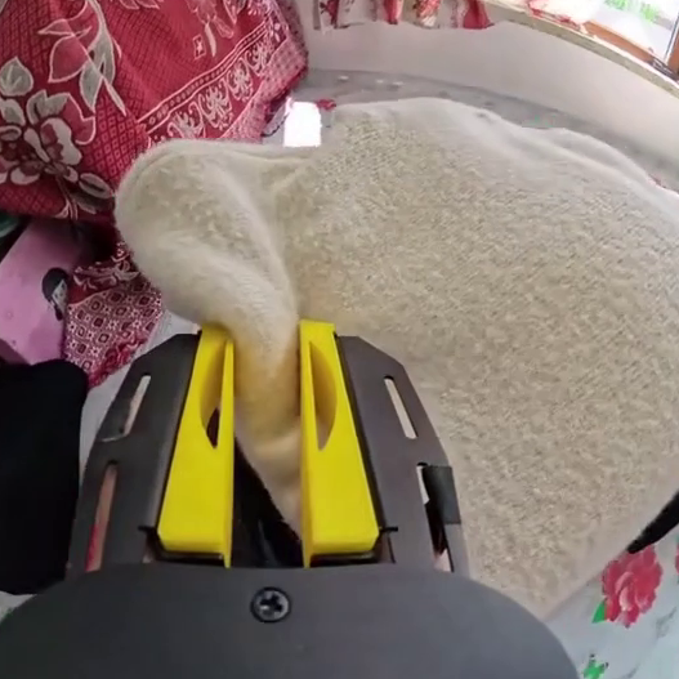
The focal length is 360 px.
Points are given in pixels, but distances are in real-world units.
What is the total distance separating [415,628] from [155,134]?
0.65 m

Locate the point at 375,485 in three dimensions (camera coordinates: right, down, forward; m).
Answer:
(0.009, 0.032, 0.076)

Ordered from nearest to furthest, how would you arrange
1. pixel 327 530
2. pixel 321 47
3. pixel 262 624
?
pixel 262 624
pixel 327 530
pixel 321 47

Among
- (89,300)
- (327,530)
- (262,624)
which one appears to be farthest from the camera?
(89,300)

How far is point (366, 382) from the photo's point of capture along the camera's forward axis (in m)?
0.10

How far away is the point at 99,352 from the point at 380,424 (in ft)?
1.95

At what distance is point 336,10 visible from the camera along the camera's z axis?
38.38 inches

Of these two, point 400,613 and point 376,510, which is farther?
point 376,510

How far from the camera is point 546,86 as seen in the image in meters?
1.23

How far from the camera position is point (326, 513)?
0.226 ft

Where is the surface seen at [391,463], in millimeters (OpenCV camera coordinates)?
(12, 28, 81)

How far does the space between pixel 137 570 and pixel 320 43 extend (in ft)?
5.17

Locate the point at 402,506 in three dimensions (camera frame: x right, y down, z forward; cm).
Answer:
(1.4, 3.5, 7.2)

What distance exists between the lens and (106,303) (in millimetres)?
528

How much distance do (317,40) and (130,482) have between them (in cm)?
156.0

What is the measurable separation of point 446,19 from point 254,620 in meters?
1.60

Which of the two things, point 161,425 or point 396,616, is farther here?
point 161,425

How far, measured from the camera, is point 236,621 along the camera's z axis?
0.144 feet

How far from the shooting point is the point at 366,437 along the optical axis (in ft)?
0.28

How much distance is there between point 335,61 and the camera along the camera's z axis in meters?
1.18

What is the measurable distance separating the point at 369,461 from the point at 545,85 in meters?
1.84

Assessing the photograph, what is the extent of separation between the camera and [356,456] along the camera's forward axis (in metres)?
0.08
